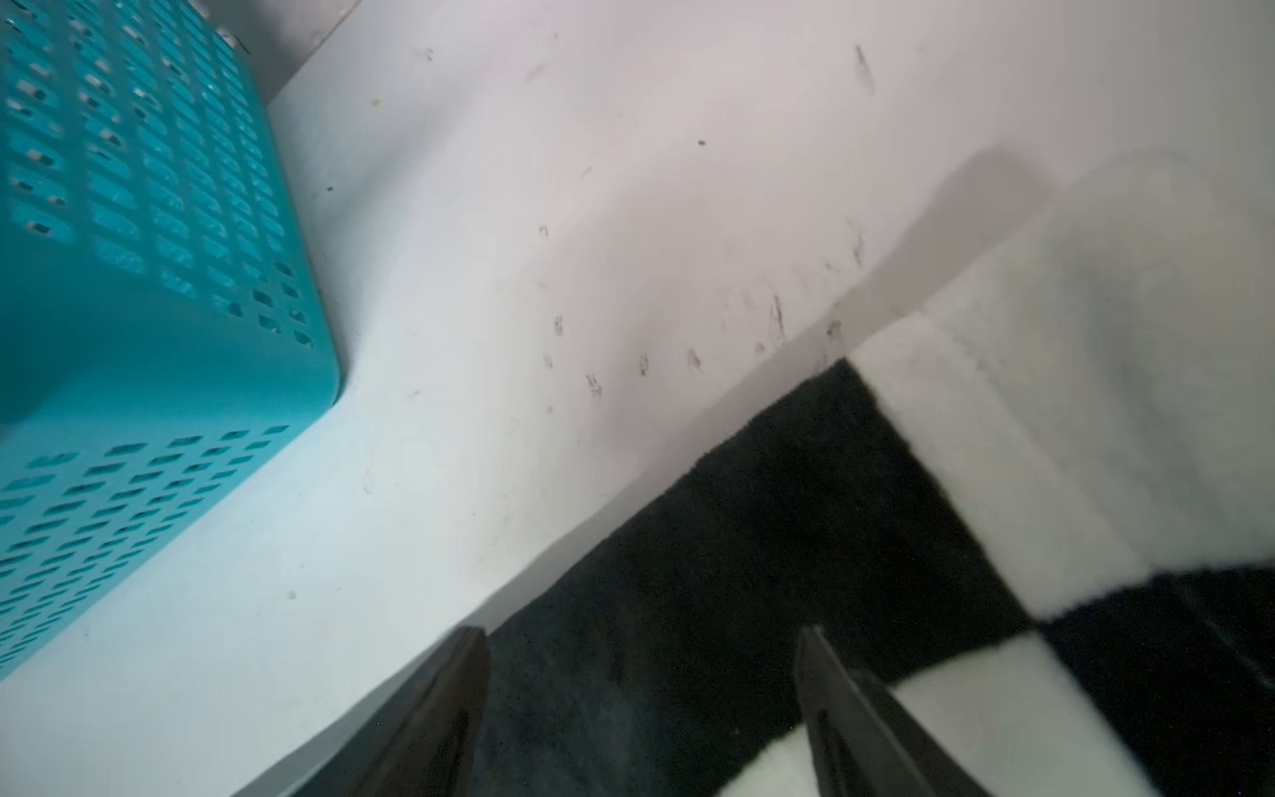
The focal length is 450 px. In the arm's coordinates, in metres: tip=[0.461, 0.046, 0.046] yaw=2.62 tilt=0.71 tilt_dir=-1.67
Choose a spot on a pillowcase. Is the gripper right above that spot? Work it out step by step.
Pillowcase: at (794, 497)
Where the gripper would land: (670, 618)
Error right in the image ~ 0.032 m
Error up in the image ~ 0.030 m
Image right, in the arm's axes = (cos(yaw), sin(yaw)) = (cos(2.62), sin(2.62)) = (-0.867, 0.498)
Image up, in the arm's axes = (-sin(yaw), cos(yaw)) = (-0.498, -0.867)
Move = error right * image right + error up * image up = 0.032 * (-0.867, 0.498) + 0.030 * (-0.498, -0.867) = (-0.043, -0.010) m
Goal = tip + move = (0.461, 0.046) + (-0.043, -0.010) = (0.418, 0.036) m
Distance to move = sqrt((-0.043)**2 + (-0.010)**2) = 0.044 m
Lined up (within 0.02 m)? 0.044 >= 0.02, so no
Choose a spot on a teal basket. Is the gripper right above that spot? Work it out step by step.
Teal basket: at (138, 242)
Where the gripper would land: (670, 618)
Error right in the image ~ -0.132 m
Error up in the image ~ 0.091 m
Image right, in the arm's axes = (cos(yaw), sin(yaw)) = (cos(2.62), sin(2.62)) = (-0.867, 0.498)
Image up, in the arm's axes = (-sin(yaw), cos(yaw)) = (-0.498, -0.867)
Move = error right * image right + error up * image up = -0.132 * (-0.867, 0.498) + 0.091 * (-0.498, -0.867) = (0.069, -0.145) m
Goal = tip + move = (0.461, 0.046) + (0.069, -0.145) = (0.530, -0.099) m
Distance to move = sqrt(0.069**2 + (-0.145)**2) = 0.161 m
Lined up (within 0.02 m)? 0.161 >= 0.02, so no
